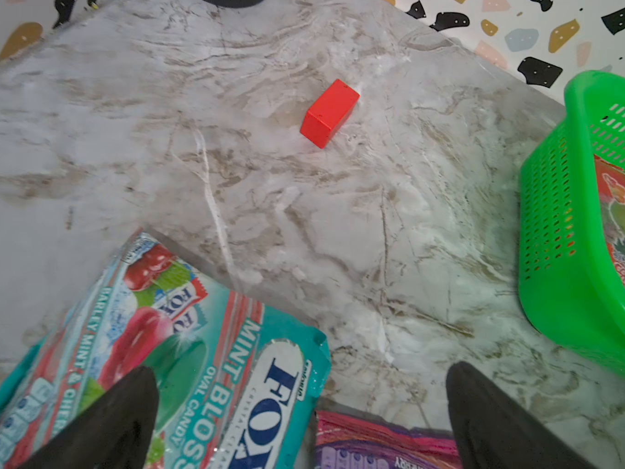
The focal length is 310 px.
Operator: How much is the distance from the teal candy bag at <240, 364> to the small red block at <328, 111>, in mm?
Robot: I'd say 201 mm.
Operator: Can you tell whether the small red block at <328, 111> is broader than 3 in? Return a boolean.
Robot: False
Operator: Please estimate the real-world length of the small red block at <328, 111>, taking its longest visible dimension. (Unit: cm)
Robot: Probably 6.1 cm.
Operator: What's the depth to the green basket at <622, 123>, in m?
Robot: Around 0.304 m.
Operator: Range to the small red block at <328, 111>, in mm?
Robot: The small red block at <328, 111> sits about 278 mm away.
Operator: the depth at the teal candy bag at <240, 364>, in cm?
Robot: It's about 17.7 cm away.
